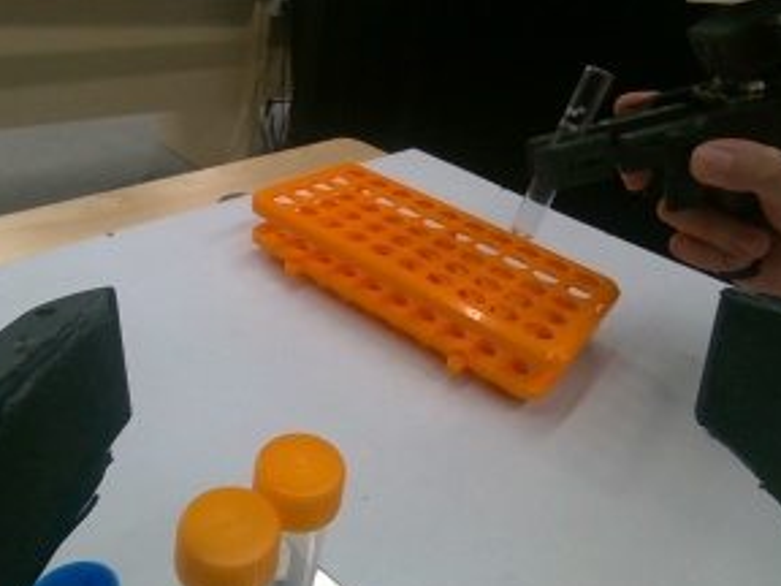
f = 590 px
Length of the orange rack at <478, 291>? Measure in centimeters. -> 24.3 cm
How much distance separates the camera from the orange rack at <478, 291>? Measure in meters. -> 0.364 m
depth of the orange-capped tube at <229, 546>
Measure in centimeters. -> 11.3 cm
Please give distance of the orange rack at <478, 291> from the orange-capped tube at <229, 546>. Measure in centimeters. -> 27.6 cm
